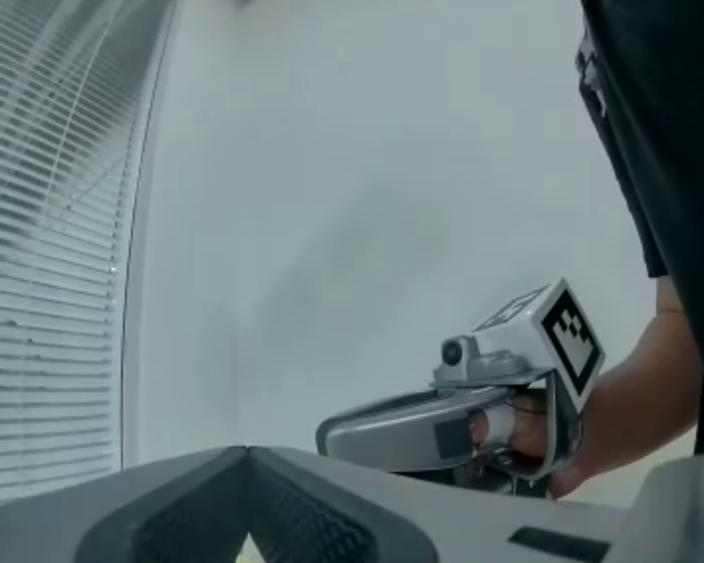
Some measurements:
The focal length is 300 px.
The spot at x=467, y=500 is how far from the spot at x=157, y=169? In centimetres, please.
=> approx. 72.6cm
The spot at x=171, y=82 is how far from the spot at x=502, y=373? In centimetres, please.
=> approx. 90.7cm
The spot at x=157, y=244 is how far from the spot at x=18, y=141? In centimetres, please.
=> approx. 32.7cm
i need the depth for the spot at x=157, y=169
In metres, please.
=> approx. 0.547m
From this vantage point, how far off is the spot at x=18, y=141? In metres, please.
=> approx. 0.266m
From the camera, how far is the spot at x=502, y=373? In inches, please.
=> approx. 6.8in
